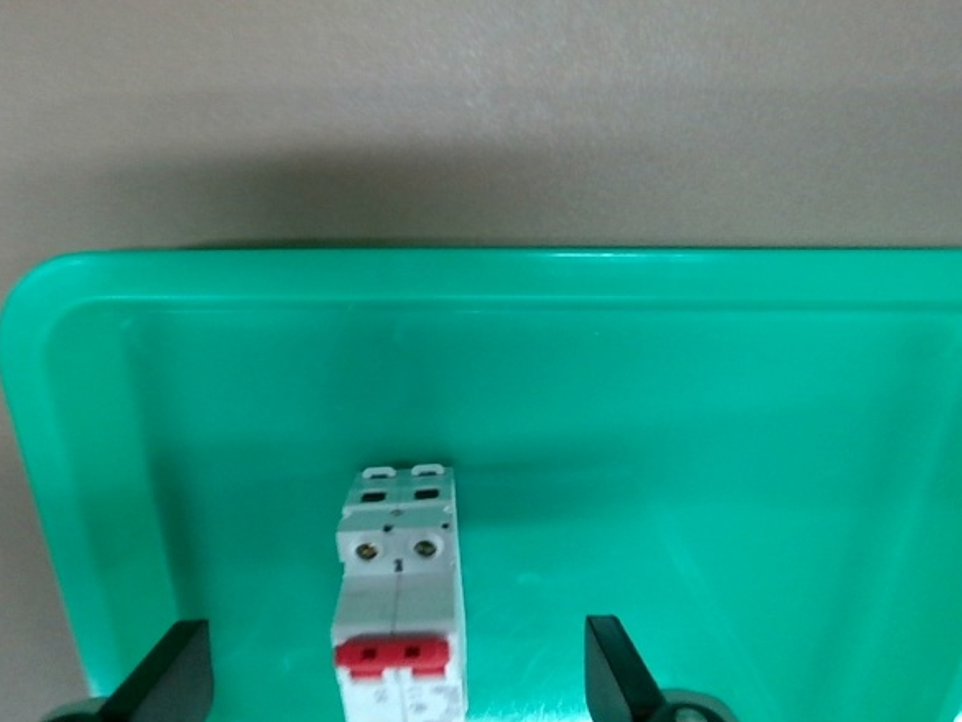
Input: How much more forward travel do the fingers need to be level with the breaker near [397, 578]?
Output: 1.1 inches
